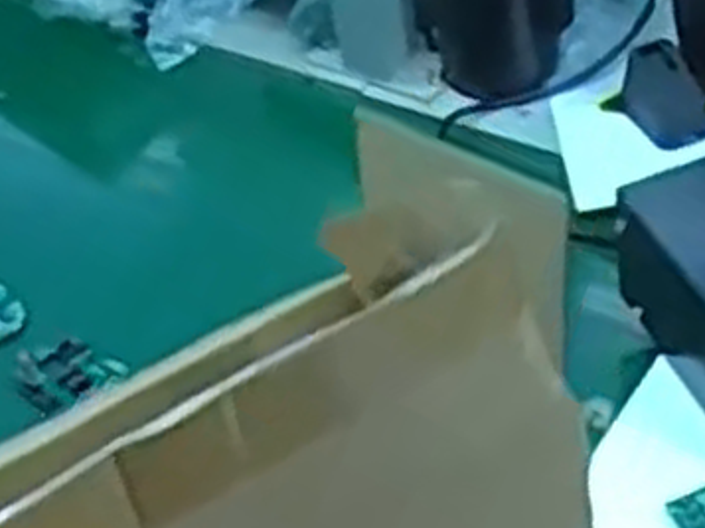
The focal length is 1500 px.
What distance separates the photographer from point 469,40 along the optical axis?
3.038 feet

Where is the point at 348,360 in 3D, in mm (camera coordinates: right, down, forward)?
(-1, 26, 411)

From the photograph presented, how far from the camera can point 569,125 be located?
903 mm

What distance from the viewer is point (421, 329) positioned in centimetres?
42.1

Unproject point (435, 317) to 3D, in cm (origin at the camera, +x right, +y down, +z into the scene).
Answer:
(2.3, 1.5, 42.2)

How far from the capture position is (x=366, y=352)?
16.26 inches

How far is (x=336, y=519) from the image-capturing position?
0.424 metres

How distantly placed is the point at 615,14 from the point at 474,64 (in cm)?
9.4

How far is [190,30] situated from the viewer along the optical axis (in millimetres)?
962

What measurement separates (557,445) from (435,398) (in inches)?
2.05

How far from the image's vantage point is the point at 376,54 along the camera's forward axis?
0.952m

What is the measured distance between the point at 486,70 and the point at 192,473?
576 millimetres

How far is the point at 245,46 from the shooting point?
0.980 meters

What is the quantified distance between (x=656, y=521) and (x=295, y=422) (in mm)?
288

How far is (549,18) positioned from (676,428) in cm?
30.4

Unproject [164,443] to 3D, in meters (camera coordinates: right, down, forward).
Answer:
(-0.047, 0.045, 0.387)

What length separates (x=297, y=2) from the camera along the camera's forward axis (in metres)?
0.983
